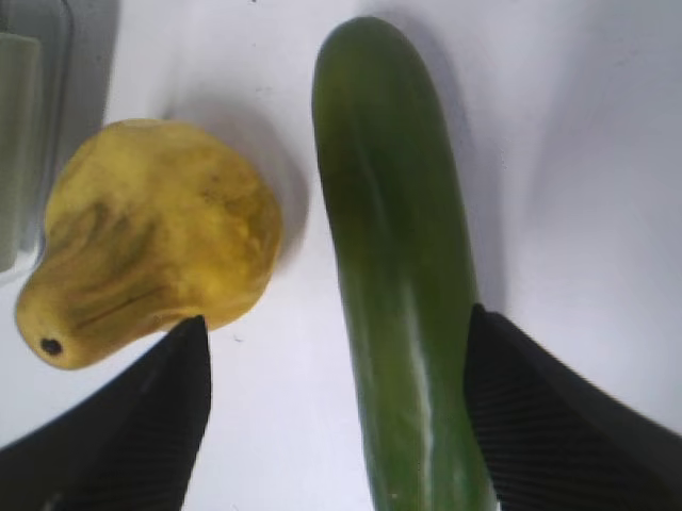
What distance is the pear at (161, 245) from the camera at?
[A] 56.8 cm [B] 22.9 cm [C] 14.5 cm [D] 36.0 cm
C

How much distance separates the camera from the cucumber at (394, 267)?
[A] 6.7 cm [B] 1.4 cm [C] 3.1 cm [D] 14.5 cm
D

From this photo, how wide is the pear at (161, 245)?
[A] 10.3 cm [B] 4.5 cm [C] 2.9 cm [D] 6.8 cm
D

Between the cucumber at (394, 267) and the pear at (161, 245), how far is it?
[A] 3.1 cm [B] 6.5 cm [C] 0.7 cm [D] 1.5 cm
B

